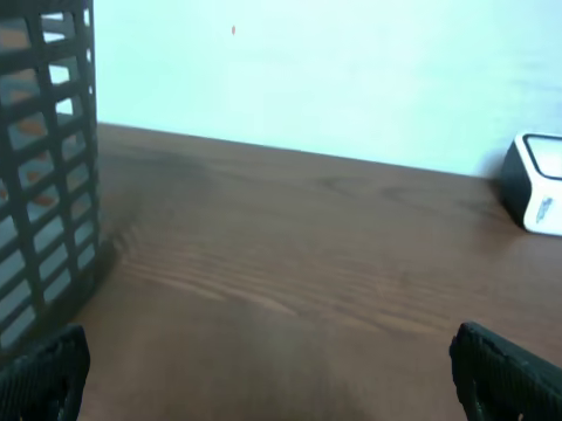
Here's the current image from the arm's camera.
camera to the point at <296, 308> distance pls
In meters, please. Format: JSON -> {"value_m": 0.328}
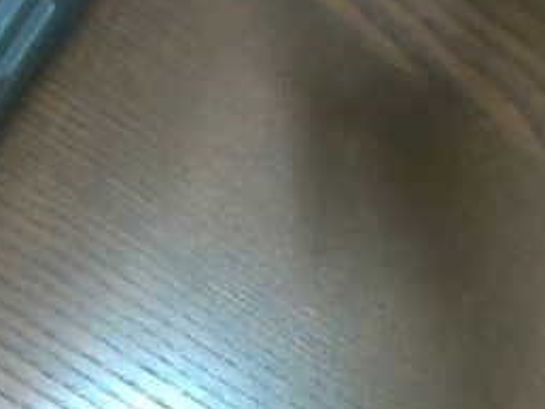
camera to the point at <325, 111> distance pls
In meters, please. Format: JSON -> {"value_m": 0.265}
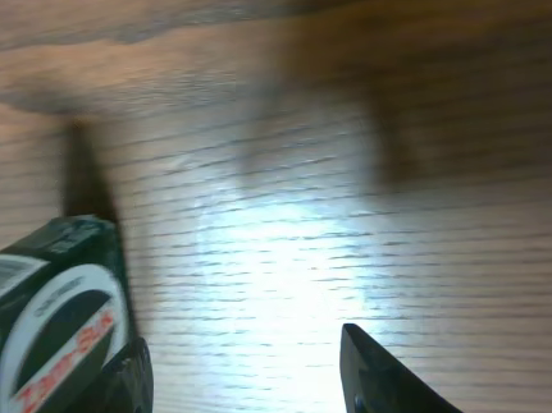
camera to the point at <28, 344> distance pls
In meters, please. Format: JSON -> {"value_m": 0.100}
